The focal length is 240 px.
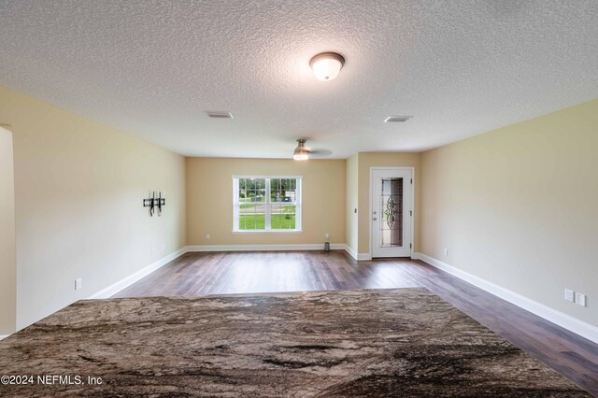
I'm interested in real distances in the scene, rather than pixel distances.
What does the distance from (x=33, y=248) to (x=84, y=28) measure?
2297mm

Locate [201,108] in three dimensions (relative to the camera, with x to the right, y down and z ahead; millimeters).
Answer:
(-1118, -1032, 2791)

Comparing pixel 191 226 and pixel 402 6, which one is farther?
pixel 191 226

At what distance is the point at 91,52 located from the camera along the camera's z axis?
1723mm

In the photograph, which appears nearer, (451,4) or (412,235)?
(451,4)

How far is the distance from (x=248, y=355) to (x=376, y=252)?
17.5ft

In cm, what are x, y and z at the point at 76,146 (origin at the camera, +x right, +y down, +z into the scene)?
(-275, -65, 301)

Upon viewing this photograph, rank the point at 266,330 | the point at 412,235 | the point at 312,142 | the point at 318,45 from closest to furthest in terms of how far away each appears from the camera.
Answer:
the point at 266,330 < the point at 318,45 < the point at 312,142 < the point at 412,235

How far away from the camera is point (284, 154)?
572cm

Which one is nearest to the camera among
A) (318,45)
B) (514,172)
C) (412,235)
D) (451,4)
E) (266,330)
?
(266,330)

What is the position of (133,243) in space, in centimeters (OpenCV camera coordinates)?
(-282, 76, 415)

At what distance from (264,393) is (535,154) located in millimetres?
4109

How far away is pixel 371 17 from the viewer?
1.40m

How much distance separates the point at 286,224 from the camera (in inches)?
258

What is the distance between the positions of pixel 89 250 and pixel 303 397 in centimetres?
385

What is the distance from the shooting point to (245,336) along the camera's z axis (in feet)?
2.68

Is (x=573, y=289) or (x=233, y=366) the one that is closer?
(x=233, y=366)

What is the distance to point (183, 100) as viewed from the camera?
2.55 meters

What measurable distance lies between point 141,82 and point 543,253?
4792mm

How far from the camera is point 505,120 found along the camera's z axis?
321 cm

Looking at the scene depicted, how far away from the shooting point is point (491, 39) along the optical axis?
5.18 feet

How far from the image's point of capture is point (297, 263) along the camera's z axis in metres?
5.18

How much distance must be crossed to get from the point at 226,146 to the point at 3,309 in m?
3.51
